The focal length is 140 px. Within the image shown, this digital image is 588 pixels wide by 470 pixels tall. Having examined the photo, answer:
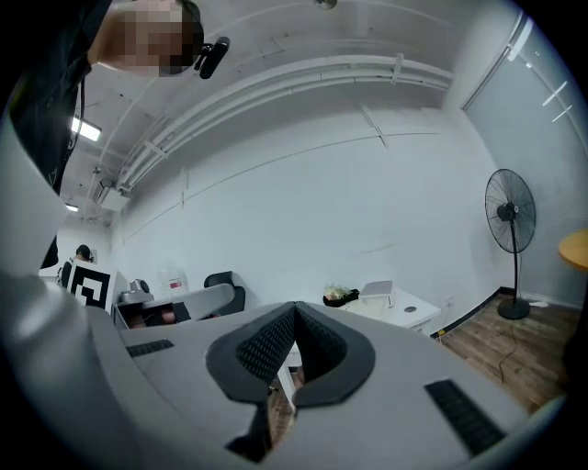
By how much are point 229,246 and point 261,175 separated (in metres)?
0.79

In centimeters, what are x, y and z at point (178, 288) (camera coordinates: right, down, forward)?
(-141.6, 66.3, 133.1)

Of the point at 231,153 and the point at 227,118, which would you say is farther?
the point at 231,153

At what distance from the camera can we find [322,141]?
49.03 inches

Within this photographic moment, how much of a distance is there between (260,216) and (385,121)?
1737mm

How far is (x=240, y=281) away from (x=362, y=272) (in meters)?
1.12

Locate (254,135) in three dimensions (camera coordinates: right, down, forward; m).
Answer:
(-0.492, -1.189, 1.420)

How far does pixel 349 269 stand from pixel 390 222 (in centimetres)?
54.3

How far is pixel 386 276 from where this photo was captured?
101.8 cm

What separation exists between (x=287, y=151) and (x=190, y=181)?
1362 mm

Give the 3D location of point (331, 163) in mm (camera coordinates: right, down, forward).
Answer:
(341, -666, 1204)

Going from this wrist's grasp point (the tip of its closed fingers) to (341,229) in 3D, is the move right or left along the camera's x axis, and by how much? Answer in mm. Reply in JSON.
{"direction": "right", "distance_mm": 396}

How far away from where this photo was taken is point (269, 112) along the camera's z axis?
56.20 inches

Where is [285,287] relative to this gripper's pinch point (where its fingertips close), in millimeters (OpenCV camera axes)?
(-79, 419, 1067)

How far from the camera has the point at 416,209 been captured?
1.01m

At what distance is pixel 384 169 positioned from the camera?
1101 millimetres

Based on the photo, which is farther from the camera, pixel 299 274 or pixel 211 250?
pixel 211 250

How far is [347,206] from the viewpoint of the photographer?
1140 millimetres

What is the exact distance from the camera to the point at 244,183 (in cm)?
136.1

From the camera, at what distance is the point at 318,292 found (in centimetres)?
111.5

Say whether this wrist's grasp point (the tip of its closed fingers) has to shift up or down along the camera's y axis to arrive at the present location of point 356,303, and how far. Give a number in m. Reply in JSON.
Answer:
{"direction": "down", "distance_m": 0.425}

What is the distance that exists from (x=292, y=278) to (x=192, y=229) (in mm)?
1322

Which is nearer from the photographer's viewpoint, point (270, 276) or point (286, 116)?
point (270, 276)

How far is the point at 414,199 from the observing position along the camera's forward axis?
3.351 ft

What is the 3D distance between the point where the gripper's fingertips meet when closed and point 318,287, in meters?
1.11
